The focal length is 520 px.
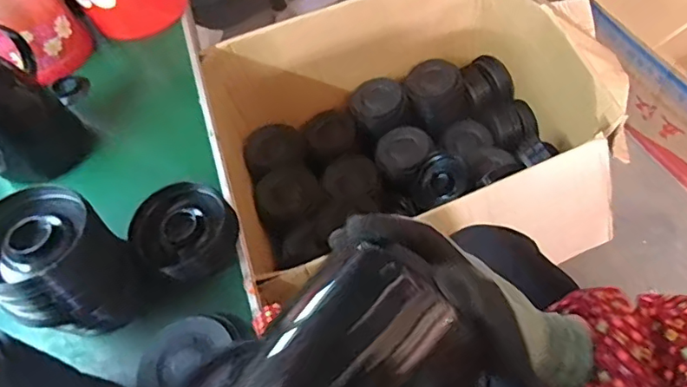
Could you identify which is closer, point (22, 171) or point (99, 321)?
point (99, 321)

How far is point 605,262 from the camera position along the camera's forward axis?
136.0cm

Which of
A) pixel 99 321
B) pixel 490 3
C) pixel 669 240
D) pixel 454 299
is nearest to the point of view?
pixel 454 299

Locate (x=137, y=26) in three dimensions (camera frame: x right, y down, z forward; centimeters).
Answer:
(-35.0, -29.5, 100.2)

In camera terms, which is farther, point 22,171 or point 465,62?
point 465,62

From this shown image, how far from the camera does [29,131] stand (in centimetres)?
81.4

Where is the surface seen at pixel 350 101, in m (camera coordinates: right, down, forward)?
(0.023, -0.206, 1.192)

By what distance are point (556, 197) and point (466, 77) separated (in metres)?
0.437

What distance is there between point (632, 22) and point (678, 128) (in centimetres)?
43.8

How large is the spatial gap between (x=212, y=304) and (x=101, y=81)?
0.570m

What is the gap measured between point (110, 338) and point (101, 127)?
36.6cm

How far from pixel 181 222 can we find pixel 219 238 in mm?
51

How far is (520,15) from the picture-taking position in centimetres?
96.7

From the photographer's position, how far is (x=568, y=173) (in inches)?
31.31

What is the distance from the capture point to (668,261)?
136.5cm

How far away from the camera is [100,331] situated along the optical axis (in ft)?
2.361

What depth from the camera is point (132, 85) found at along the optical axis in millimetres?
1101

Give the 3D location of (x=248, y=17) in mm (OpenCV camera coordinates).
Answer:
(-290, -568, 1771)

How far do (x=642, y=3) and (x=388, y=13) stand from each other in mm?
933

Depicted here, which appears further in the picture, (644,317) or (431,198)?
(431,198)

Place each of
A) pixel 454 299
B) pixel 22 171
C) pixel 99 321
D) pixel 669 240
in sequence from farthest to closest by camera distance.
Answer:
pixel 669 240
pixel 22 171
pixel 99 321
pixel 454 299

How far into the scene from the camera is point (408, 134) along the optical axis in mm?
1108

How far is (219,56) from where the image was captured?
1042 mm
